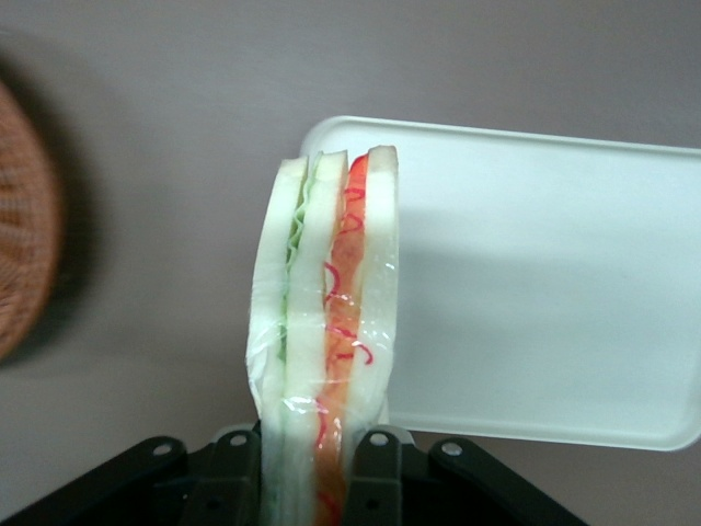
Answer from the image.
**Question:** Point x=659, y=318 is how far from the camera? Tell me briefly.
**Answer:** From the lens, point x=659, y=318 is about 0.37 m away.

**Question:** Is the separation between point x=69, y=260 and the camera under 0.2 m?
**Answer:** No.

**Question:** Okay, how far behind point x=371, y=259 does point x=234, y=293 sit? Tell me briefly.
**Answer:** Relative to the camera, point x=234, y=293 is deeper than point x=371, y=259 by 0.23 m.

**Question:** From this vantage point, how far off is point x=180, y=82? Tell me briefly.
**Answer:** The z-distance from the camera to point x=180, y=82 is 0.33 m.

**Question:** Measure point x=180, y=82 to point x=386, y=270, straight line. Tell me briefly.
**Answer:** Between point x=180, y=82 and point x=386, y=270, the distance is 0.28 m.

